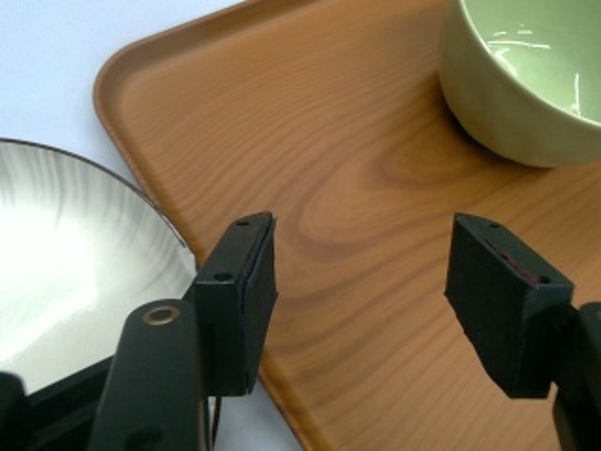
How far from the camera would you say the plate at pixel (27, 264) is, in cm? Leave out the unit. 16.5
The bowl at pixel (585, 79) — depth, in cm? Leave out the unit. 21.4
camera to the point at (509, 98) distance pls
Use cm. Leave out the unit. 15.7
Depth reading at the point at (310, 170), in cm? Leave out the unit. 19.7
Quick one: the point at (472, 51) or the point at (461, 183), which is farther out from the camera? point at (461, 183)
At what distance from the camera does the point at (352, 168) appear, in cm? Leave out the unit. 20.0
